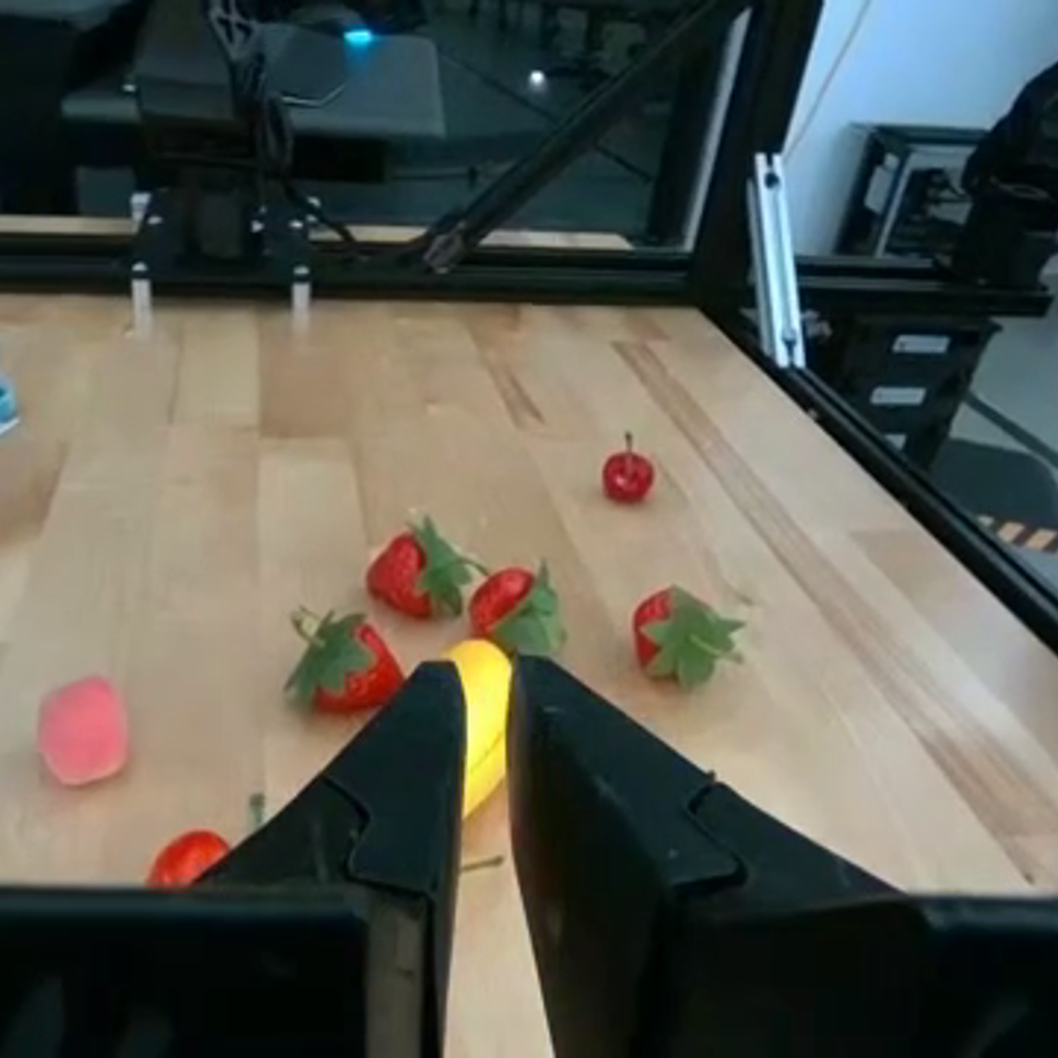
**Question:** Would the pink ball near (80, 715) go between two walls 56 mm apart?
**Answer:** Yes.

